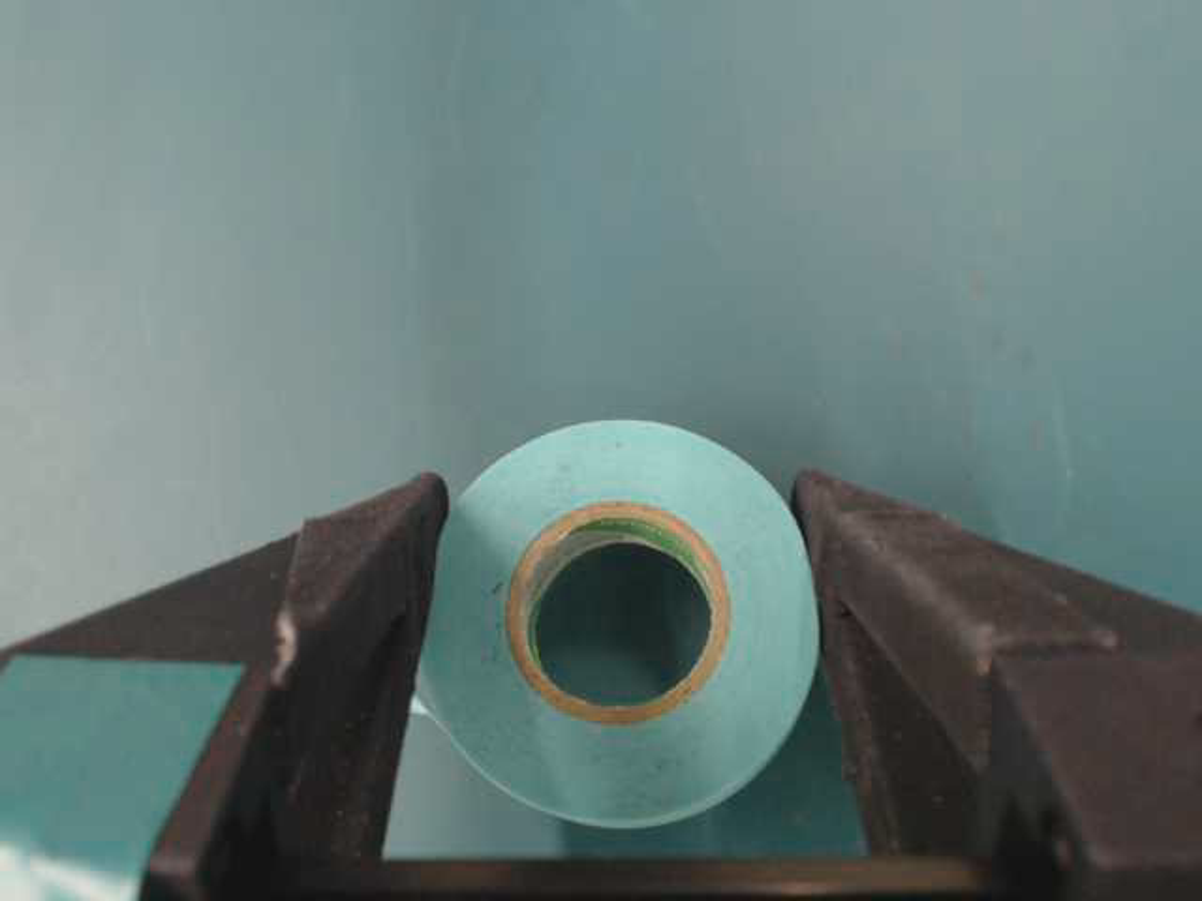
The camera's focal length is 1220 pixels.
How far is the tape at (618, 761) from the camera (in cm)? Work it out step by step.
Real span ≈ 5.3 cm
Opposite edges: (589, 825), (660, 424)
Span in pixels = √((660 − 589)² + (825 − 424)²) = 407 px
Depth = focal length × real span / span in pixels = 1220 × 5.3 / 407 = 15.9 cm
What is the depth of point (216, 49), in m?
0.219
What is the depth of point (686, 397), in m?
0.190
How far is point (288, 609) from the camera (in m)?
0.102
